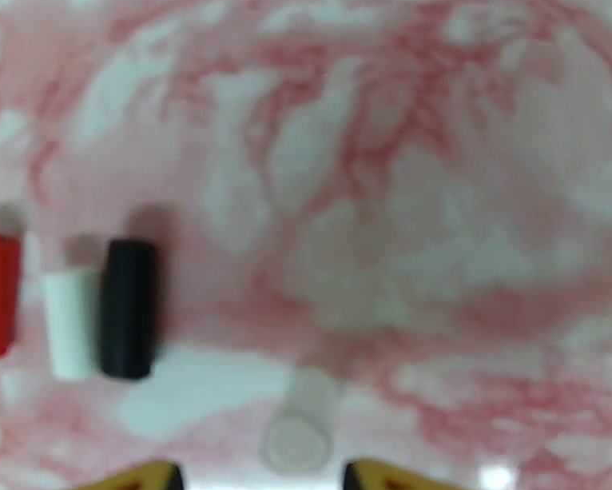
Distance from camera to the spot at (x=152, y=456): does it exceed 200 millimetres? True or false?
false

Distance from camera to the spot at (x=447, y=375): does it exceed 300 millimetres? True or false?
false

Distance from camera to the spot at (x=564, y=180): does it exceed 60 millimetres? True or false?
true

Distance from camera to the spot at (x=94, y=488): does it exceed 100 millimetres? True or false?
false

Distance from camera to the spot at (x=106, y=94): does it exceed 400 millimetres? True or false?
false

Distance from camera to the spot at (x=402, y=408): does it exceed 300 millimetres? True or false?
false

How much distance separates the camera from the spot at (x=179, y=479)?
Its depth is about 87 millimetres.

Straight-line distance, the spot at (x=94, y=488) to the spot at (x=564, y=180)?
Just about 131 millimetres.

